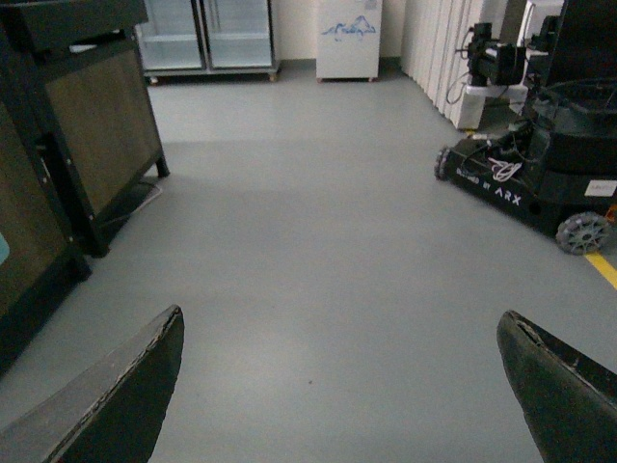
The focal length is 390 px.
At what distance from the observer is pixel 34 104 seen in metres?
1.01

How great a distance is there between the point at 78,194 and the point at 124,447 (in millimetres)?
1275

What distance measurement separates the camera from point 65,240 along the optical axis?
3.718 ft

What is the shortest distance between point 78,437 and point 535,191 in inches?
53.39

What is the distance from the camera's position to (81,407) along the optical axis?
6.5 centimetres

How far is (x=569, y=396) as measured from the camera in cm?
7.6

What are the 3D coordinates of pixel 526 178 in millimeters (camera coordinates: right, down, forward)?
(712, -186, 1245)

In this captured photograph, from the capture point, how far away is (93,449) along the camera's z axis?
0.07m

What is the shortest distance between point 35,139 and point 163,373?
1.23 m

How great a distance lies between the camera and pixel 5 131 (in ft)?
3.03

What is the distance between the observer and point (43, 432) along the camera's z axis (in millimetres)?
60

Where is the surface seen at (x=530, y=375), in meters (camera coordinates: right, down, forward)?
(0.050, 0.032, 0.086)

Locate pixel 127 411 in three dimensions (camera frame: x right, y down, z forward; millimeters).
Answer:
(-35, 34, 74)

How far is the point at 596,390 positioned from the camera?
2.76 inches

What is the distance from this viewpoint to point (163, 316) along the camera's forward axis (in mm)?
91
